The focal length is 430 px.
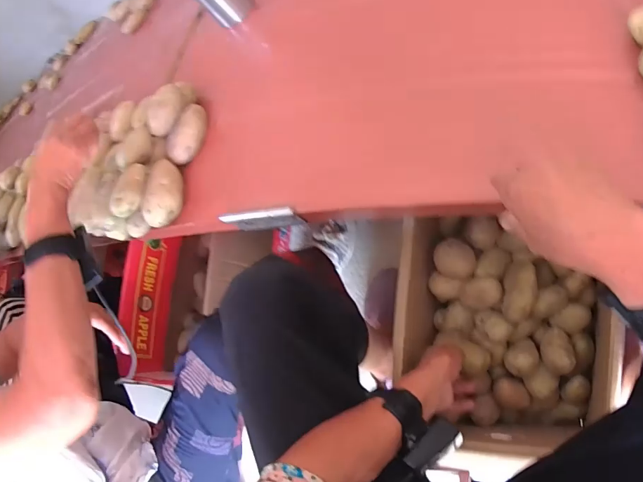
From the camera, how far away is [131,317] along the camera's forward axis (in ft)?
2.834

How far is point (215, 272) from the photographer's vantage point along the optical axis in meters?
0.705

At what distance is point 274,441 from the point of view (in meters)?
0.410

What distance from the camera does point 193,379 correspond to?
0.511 meters

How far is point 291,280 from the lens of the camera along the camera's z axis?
45.5cm

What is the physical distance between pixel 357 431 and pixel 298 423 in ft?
0.228

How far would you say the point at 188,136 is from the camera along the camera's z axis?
581mm

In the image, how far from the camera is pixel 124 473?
1.776ft

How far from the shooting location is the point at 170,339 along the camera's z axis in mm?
938

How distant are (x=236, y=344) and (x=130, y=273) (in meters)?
0.570

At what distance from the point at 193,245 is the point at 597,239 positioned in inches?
36.15

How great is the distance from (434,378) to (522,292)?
0.185 meters

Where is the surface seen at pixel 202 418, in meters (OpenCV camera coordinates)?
(-0.166, 0.219, 0.517)

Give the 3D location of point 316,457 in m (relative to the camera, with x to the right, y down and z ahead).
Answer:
(-0.013, 0.185, 0.345)

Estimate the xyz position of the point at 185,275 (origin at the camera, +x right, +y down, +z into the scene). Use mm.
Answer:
(-322, 70, 979)

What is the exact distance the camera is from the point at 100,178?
1.924 feet
